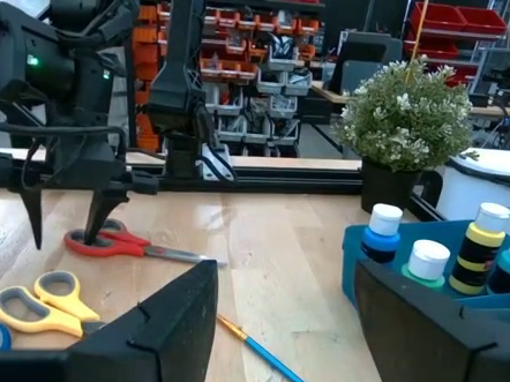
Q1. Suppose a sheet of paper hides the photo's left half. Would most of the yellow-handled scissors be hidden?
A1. yes

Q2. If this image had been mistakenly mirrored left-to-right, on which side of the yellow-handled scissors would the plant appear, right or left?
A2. left

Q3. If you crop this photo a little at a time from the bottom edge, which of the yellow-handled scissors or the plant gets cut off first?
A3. the yellow-handled scissors

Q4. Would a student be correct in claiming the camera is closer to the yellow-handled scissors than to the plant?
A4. yes

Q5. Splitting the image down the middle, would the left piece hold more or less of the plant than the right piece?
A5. less

